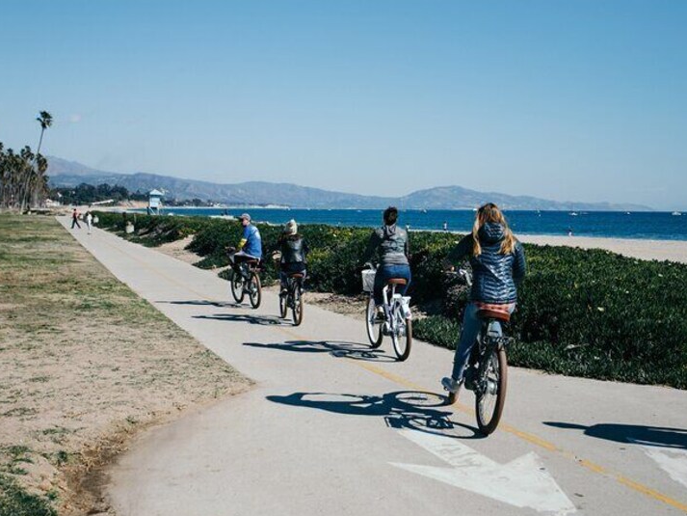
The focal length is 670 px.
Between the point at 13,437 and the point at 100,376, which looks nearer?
the point at 13,437

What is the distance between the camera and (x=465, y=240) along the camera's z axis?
6.50 metres

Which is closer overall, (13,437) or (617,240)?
(13,437)

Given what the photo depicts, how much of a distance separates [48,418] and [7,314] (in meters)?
7.56

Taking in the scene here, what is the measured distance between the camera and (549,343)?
32.6ft

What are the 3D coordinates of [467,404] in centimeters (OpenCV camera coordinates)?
(135, 159, 726)

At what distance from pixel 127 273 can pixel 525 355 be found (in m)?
16.7

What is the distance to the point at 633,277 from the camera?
11.9 meters

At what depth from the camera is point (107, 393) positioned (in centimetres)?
757

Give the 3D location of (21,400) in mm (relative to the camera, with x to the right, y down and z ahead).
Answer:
(-3429, 1520, 7192)

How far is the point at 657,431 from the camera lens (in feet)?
20.7

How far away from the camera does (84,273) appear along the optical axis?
21.8 meters

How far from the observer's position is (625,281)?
38.0 feet

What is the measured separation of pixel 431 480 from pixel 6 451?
11.5 ft

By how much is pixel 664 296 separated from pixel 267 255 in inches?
620

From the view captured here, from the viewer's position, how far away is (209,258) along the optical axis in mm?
27342

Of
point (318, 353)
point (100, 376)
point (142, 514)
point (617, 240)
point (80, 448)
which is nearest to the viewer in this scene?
point (142, 514)

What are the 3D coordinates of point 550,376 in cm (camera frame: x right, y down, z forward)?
(268, 154, 867)

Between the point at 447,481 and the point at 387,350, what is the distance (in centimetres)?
526

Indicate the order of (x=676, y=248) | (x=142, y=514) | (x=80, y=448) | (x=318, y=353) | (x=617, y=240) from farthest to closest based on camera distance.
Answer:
(x=617, y=240), (x=676, y=248), (x=318, y=353), (x=80, y=448), (x=142, y=514)

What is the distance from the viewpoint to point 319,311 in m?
14.9

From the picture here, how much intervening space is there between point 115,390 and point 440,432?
3.82 m
